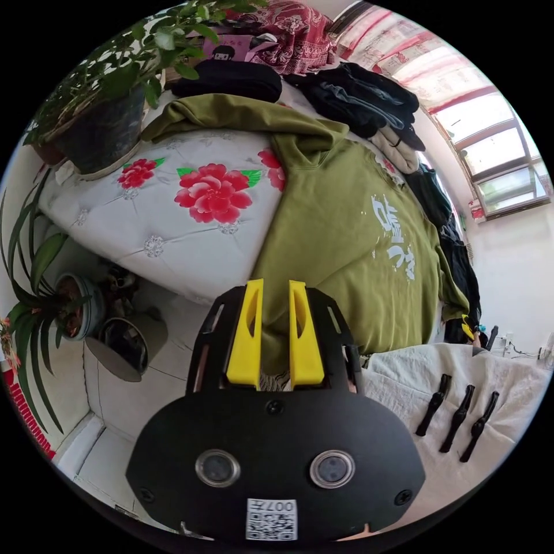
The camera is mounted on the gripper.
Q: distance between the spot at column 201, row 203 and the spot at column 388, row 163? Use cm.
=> 74.2 cm
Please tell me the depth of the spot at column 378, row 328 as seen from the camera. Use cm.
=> 28.2 cm
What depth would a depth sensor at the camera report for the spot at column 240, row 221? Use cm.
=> 24.0 cm
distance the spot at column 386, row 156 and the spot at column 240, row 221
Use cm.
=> 73.3 cm
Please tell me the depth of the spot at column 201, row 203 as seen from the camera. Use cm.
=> 22.1 cm
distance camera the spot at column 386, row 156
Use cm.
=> 48.3 cm
